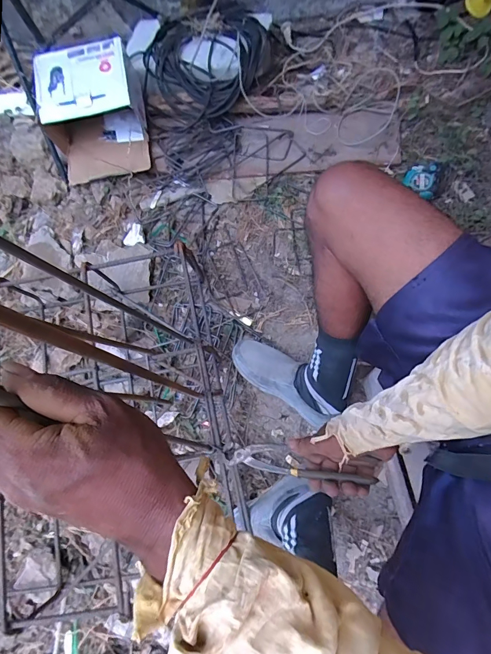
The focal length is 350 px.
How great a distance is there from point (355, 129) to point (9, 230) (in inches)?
35.92

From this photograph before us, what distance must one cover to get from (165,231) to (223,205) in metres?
0.165

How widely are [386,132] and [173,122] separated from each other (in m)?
0.555

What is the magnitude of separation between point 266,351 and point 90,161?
0.654m

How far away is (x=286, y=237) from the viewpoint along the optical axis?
870 millimetres

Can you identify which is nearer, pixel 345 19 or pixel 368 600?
pixel 368 600

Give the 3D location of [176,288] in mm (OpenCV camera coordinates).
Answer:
(-166, -93, 859)

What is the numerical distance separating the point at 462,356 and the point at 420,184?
0.647 m

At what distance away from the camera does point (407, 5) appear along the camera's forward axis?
982mm

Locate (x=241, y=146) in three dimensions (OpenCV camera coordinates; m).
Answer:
(-0.010, -0.481, 0.946)

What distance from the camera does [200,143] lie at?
936mm

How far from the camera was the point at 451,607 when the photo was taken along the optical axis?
0.347 m

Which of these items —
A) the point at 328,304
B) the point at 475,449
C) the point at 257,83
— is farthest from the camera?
the point at 257,83

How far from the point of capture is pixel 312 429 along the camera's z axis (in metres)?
0.753

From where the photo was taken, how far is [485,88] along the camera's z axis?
91.8 cm

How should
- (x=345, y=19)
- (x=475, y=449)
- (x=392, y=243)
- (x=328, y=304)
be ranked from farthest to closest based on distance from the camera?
(x=345, y=19) > (x=328, y=304) > (x=392, y=243) > (x=475, y=449)

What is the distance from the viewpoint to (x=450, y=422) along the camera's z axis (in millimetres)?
367

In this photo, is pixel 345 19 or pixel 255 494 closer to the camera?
pixel 255 494

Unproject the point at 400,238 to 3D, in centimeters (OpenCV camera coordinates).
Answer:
(18.6, -10.5, 42.4)

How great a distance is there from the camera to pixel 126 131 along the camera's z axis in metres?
0.919

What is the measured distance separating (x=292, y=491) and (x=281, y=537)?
2.99 inches

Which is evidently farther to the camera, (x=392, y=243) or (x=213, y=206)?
(x=213, y=206)

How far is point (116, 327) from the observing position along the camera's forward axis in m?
0.818
